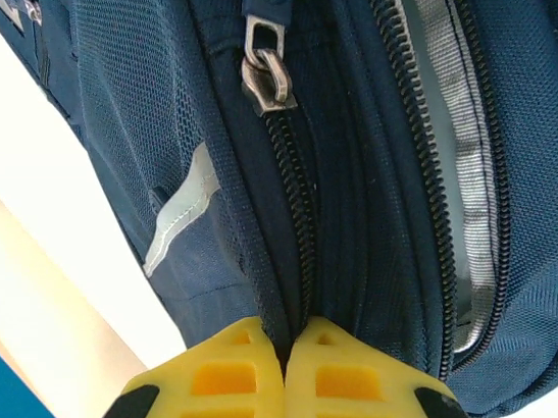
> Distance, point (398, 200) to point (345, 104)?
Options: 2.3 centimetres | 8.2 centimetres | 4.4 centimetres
2.3 centimetres
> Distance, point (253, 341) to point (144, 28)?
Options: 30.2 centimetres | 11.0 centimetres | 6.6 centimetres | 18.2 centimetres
6.6 centimetres
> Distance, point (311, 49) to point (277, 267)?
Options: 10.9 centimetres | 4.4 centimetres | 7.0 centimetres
4.4 centimetres
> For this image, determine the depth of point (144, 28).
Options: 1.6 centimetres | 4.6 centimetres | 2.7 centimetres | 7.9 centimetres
7.9 centimetres
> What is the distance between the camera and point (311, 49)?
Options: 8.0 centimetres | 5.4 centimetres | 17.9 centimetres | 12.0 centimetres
8.0 centimetres
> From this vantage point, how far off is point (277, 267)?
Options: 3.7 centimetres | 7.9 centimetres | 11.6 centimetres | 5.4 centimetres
7.9 centimetres
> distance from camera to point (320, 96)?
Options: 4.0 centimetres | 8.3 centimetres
8.3 centimetres
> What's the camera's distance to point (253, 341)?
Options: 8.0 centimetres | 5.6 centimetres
8.0 centimetres
